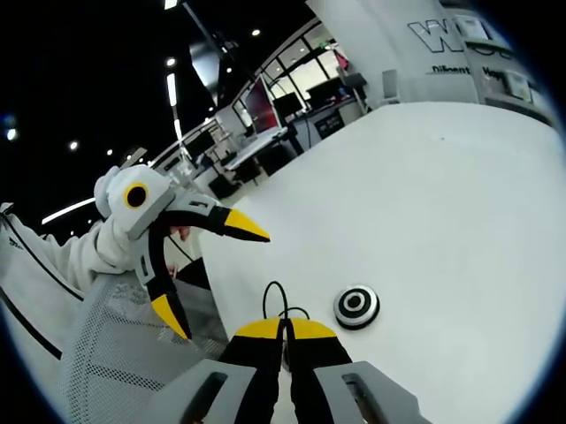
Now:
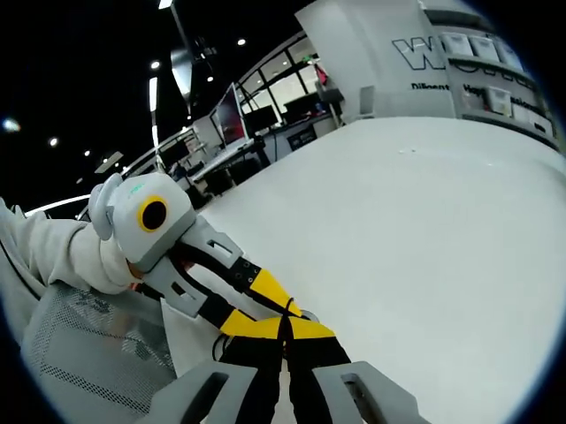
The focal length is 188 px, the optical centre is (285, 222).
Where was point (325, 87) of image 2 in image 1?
[347, 72]
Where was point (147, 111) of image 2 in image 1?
[167, 106]
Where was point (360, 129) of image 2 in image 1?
[386, 115]
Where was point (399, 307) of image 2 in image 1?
[434, 280]
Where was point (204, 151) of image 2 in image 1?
[230, 140]
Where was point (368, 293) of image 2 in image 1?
[408, 268]
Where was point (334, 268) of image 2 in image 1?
[378, 246]
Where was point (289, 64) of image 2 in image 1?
[307, 50]
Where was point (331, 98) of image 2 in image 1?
[353, 82]
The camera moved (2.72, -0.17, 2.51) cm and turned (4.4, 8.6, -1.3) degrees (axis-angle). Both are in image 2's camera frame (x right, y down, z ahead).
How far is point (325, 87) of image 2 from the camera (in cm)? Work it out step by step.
Same point in image 1: (347, 72)
Lens distortion: too large to triangulate
Depth by eye ≈ 191.0 cm
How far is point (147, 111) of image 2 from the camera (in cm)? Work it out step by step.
Same point in image 1: (167, 106)
Lens distortion: too large to triangulate
Depth by eye ≈ 237.0 cm
